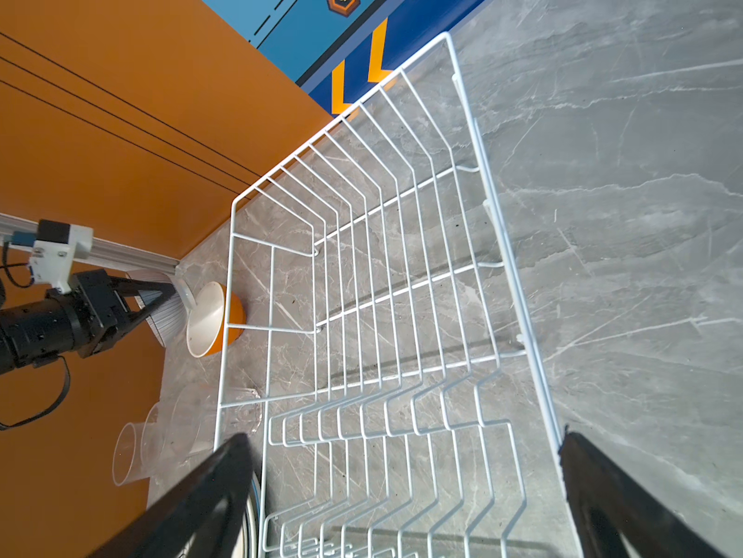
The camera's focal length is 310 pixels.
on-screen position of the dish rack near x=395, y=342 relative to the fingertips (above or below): above
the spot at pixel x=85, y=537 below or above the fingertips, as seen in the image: below
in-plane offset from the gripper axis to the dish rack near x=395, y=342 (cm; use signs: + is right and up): -0.8, -14.0
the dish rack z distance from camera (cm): 35.5
